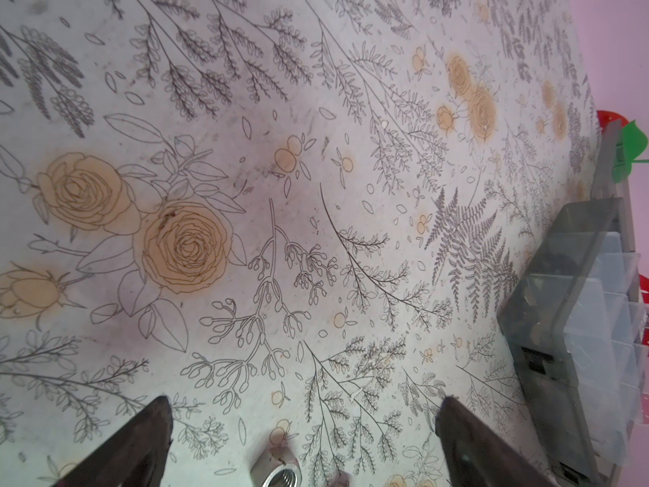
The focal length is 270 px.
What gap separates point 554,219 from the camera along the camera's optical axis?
1.154 feet

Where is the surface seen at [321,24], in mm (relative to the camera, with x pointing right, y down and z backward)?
(-3, -116, -160)

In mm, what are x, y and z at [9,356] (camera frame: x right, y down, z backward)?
(-112, 37, -88)

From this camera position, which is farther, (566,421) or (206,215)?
(566,421)

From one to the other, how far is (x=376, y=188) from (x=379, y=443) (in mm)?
167

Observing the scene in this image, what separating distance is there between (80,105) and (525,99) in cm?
36.9

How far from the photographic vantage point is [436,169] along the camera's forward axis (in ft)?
0.728

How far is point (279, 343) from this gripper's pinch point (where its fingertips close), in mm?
59

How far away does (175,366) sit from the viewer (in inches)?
4.66

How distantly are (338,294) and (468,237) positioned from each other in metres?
0.145

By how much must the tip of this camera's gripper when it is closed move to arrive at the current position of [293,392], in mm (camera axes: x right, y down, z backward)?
(-11, 25, -61)

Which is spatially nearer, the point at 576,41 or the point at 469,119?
the point at 469,119

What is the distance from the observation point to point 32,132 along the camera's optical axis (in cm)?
9.3

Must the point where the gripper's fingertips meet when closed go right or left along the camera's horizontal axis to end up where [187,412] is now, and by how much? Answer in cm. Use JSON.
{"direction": "left", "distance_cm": 5.8}

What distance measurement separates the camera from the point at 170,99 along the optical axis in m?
0.117

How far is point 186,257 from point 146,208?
25mm

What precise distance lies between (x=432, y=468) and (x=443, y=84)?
0.291 metres

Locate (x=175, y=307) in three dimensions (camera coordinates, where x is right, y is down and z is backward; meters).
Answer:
(-0.068, 0.027, -0.118)

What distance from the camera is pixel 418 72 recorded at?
20.7cm

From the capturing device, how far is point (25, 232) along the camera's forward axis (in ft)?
0.299

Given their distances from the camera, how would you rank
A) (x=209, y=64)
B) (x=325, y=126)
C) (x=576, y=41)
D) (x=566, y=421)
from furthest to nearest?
(x=576, y=41) → (x=566, y=421) → (x=325, y=126) → (x=209, y=64)

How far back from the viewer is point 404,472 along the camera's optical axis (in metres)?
0.208

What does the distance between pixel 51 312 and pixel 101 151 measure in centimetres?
6.0

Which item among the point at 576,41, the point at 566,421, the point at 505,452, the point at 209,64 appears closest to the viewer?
the point at 505,452

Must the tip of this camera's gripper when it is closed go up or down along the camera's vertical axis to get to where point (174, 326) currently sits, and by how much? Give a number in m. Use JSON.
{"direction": "up", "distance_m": 0.020}

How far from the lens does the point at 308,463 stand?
0.159 meters

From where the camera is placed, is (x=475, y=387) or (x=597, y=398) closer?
(x=475, y=387)
